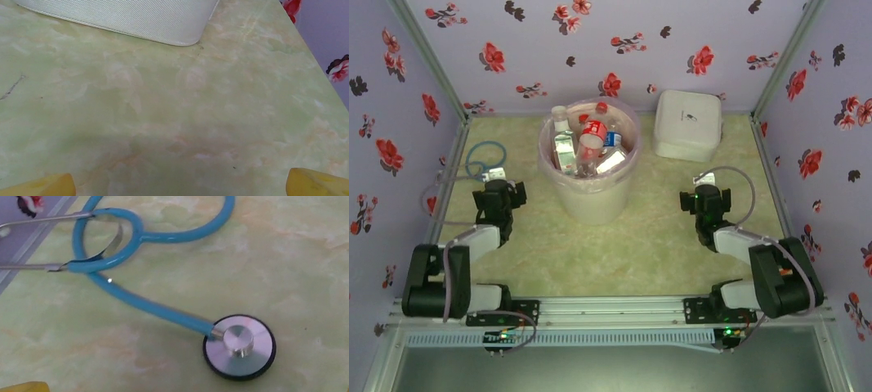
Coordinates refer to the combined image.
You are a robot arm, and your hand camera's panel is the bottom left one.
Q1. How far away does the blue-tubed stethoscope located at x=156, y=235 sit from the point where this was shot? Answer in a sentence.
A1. I'd estimate 23.5cm.

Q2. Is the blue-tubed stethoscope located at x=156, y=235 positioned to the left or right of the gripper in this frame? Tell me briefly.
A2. left

